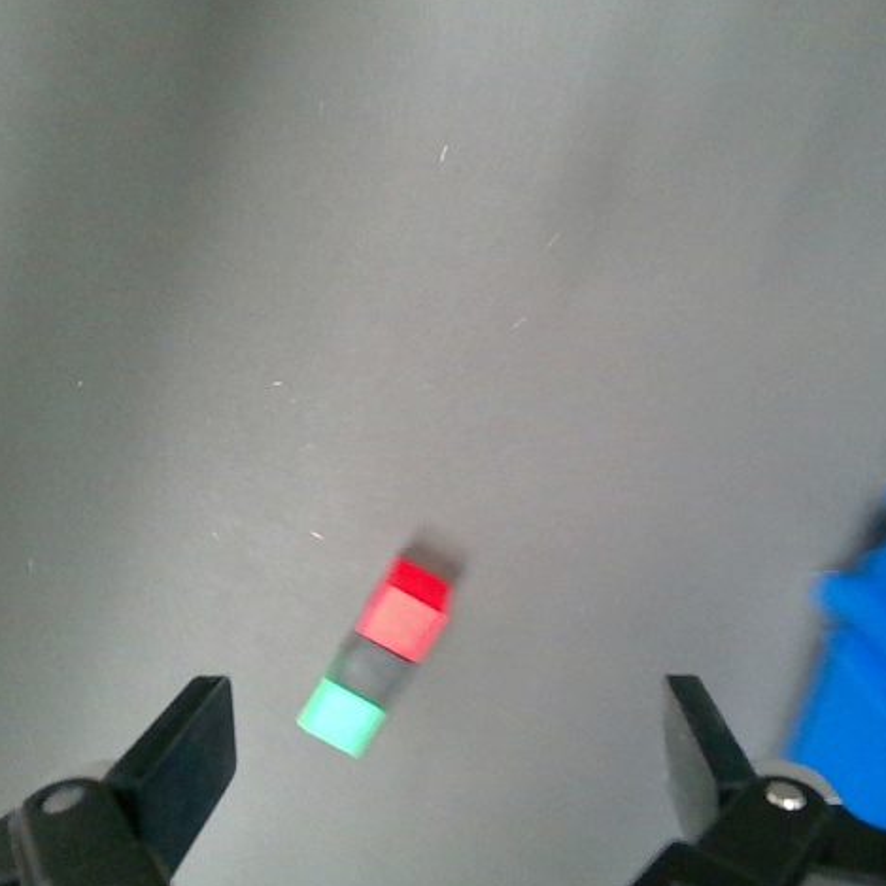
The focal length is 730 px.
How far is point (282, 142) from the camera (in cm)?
36.3
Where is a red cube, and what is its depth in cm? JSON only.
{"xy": [403, 620], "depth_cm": 39.2}
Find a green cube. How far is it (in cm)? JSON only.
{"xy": [335, 715], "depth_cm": 41.6}
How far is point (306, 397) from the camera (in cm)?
39.3
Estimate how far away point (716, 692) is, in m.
0.434
